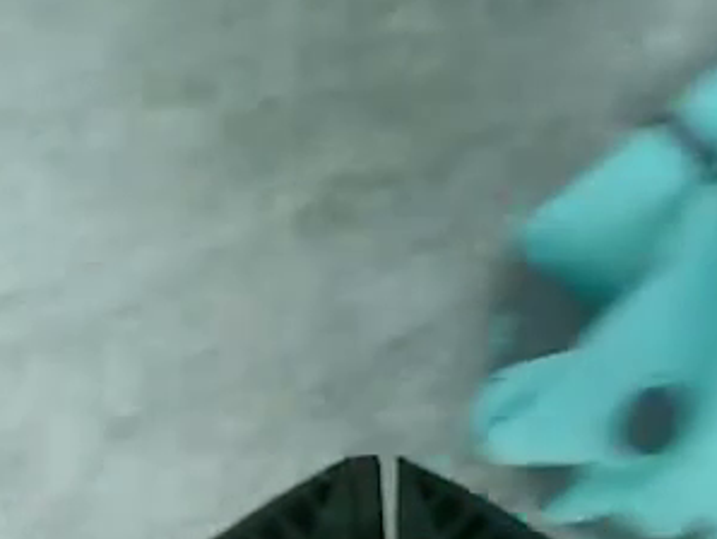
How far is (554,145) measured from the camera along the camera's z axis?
0.530 ft

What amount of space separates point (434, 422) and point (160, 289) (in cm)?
4.8

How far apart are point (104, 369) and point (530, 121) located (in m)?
0.078

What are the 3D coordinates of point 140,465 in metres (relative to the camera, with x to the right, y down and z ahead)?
(-0.035, 0.032, 0.178)

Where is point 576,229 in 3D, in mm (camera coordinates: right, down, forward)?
(32, -6, 158)

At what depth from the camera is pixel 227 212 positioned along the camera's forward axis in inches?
6.70

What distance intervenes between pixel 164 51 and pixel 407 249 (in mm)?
47

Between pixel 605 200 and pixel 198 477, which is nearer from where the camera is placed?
pixel 605 200

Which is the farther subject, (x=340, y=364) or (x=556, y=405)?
(x=340, y=364)

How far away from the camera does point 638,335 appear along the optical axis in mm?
144

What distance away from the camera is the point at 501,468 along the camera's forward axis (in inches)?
6.69

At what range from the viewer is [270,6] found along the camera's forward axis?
165 millimetres

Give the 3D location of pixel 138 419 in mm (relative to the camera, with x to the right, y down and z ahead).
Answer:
(-35, 24, 177)

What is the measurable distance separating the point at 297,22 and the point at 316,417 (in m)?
0.061

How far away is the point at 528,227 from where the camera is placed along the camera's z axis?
16.3cm

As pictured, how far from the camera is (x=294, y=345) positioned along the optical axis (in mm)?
171

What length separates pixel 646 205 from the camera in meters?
0.152

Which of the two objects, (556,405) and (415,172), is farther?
(415,172)

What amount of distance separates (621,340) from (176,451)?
75mm

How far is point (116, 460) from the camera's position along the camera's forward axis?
0.585 ft

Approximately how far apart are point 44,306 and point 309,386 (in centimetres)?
4.4
